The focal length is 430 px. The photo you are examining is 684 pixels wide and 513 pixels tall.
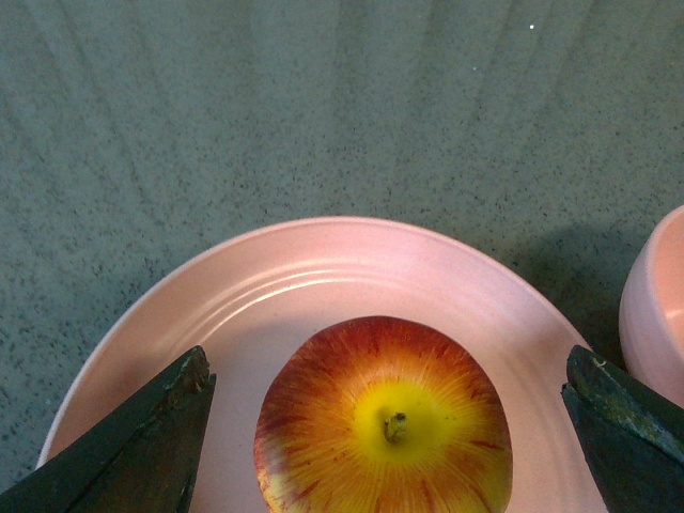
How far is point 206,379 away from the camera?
9.4 cm

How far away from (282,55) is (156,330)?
0.849 feet

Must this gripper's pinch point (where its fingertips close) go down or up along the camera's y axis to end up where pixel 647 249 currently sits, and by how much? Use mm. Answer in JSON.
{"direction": "up", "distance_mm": 26}

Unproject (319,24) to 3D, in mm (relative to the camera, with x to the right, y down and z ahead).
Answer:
(-20, -209, 371)

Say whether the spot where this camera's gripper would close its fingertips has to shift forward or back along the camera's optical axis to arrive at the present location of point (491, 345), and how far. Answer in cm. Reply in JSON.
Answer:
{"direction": "forward", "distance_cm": 7.8}

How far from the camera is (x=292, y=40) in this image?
0.351m

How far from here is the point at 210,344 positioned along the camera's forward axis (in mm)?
174

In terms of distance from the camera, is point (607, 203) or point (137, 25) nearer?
point (607, 203)

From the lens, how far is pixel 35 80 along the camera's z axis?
0.293m

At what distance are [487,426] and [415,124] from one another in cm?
23.1

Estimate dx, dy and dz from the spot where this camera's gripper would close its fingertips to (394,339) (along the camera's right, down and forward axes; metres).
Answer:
(0.006, 0.000, 0.015)

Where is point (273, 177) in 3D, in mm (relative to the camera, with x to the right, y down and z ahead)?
(-40, -49, 249)

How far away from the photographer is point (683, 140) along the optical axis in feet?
0.991

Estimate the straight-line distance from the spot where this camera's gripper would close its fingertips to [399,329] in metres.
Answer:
0.019

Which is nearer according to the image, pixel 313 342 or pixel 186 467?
pixel 186 467

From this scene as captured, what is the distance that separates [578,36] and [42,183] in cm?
44.9

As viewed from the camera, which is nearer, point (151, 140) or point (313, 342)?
point (313, 342)

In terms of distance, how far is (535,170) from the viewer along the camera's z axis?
0.271 metres

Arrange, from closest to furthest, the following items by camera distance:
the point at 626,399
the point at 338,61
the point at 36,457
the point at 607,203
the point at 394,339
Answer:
the point at 626,399
the point at 394,339
the point at 36,457
the point at 607,203
the point at 338,61

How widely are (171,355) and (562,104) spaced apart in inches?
12.63

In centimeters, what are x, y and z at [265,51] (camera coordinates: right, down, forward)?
(-6.0, -16.7, 33.6)

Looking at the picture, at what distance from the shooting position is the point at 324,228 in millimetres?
192

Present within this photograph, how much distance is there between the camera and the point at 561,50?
0.373 m

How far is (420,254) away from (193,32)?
28.9 cm

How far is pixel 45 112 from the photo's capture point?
10.73 inches

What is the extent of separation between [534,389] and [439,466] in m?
0.088

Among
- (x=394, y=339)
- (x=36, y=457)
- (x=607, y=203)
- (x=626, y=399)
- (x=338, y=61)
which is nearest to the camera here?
(x=626, y=399)
